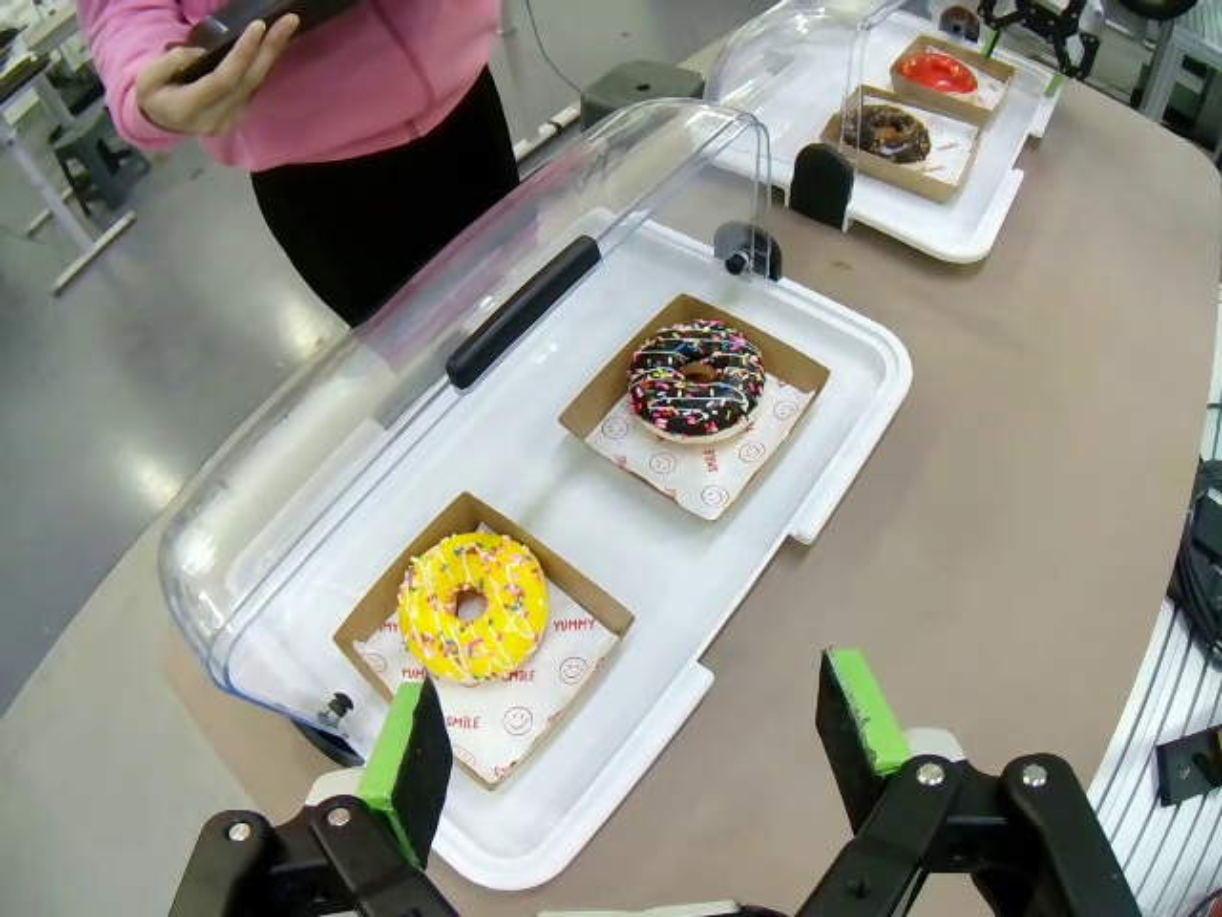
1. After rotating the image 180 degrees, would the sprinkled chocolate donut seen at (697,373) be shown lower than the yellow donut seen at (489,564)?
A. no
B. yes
B.
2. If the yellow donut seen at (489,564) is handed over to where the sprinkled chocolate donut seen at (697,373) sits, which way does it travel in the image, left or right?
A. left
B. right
B.
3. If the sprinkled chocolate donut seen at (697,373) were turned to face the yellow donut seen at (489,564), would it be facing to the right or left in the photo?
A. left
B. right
A.
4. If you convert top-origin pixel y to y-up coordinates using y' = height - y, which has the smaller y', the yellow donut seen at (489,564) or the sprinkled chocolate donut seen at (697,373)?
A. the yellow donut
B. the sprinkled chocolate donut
A.
